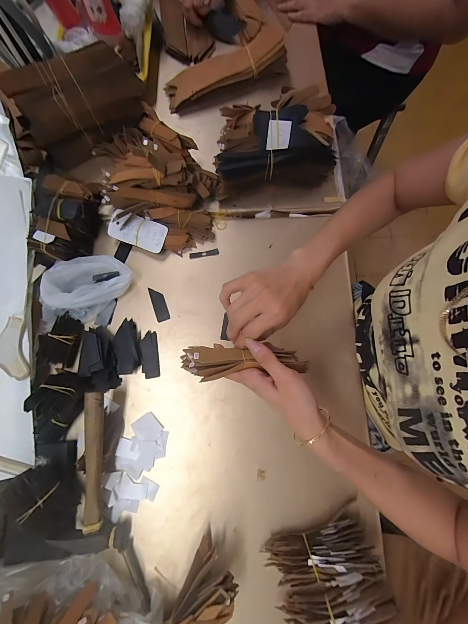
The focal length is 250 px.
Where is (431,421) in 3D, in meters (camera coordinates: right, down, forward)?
(0.171, 0.095, 0.221)

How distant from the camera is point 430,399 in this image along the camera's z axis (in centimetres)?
22.2

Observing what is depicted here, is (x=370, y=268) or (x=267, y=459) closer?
(x=267, y=459)

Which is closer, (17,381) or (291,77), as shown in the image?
(17,381)

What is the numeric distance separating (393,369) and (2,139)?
638 mm

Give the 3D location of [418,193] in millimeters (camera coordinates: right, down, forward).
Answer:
(239, -154, 332)

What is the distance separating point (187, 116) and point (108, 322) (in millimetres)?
456

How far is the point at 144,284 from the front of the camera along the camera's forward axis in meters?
0.452

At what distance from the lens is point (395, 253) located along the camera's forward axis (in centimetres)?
119.8

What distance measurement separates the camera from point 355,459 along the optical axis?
0.273m

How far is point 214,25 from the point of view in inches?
23.13

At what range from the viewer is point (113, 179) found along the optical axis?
0.408 meters

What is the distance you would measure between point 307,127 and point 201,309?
0.356 m

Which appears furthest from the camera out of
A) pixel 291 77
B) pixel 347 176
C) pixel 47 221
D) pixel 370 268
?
pixel 370 268

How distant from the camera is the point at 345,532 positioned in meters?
0.348

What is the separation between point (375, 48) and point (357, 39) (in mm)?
54

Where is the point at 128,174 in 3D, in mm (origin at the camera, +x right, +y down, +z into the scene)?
(-168, -219, 406)

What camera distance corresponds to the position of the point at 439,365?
0.715 ft

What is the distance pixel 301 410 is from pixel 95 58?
2.010 ft

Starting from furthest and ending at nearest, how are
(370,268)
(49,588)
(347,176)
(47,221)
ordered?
(370,268), (347,176), (47,221), (49,588)

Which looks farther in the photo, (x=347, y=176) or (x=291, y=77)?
(x=347, y=176)

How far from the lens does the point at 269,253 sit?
465mm

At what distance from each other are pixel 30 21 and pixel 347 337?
2.247 ft
